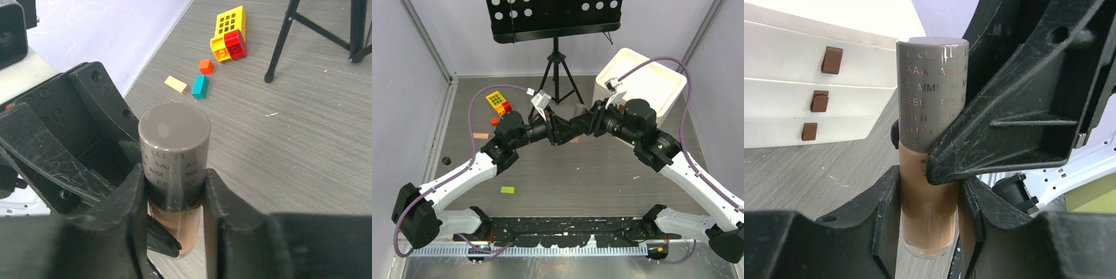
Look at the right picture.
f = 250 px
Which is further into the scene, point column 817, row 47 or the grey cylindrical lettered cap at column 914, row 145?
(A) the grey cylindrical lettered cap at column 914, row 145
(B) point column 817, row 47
B
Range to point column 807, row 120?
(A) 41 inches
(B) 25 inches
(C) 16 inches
C
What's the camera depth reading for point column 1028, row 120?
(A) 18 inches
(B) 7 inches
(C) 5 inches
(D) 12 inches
C
